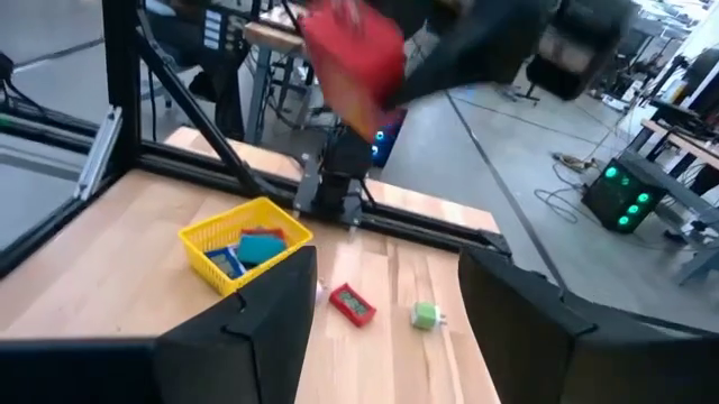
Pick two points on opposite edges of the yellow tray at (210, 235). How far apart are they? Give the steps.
True span ~ 15.5 cm
Edge pixels: (195, 269), (283, 210)
Span in pixels = sqrt((283 - 195)**2 + (269 - 210)**2) = 106 px
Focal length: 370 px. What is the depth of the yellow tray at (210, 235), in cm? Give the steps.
Depth = focal length * true span / span in pixels = 370 * 15.5 / 106 = 54.1 cm
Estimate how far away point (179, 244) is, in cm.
52.9
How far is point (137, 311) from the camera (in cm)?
42.9
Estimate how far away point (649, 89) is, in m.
3.531
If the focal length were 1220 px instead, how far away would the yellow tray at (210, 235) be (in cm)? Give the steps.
Depth = focal length * true span / span in pixels = 1220 * 15.5 / 106 = 178.4 cm
